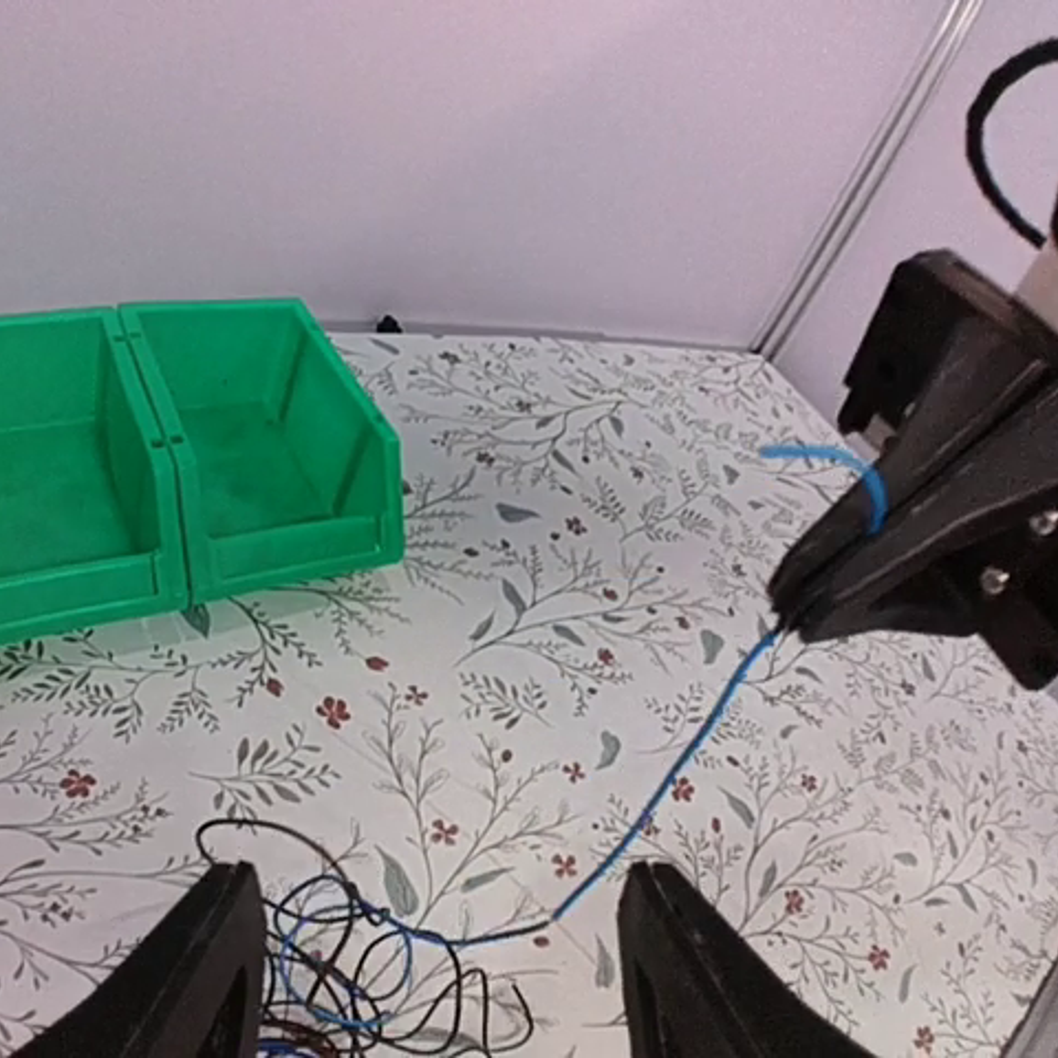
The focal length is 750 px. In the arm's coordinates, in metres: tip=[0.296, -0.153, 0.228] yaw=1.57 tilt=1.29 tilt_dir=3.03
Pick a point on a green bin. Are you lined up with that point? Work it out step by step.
Green bin: pixel (283, 450)
Going straight down, the gripper lands at: (247, 1048)
Gap right in the picture: about -0.031 m, ignoring height (the point only appears right of the landing spot because of the viewpoint)
Gap up in the picture: about 0.342 m
Picture right, in the arm's axes = (cos(yaw), sin(yaw)) = (cos(1.57), sin(1.57)) = (0.001, 1.000)
Picture up, in the arm's axes = (-sin(yaw), cos(yaw)) = (-1.000, 0.001)
Move = gap right * picture right + gap up * picture up = -0.031 * (0.001, 1.000) + 0.342 * (-1.000, 0.001) = (-0.342, -0.031) m
Goal = tip + move = (0.296, -0.153) + (-0.342, -0.031) = (-0.046, -0.184) m
Distance to move = sqrt((-0.342)^2 + (-0.031)^2) = 0.343 m
Lined up (within 0.02 m)? 0.343 >= 0.02, so no
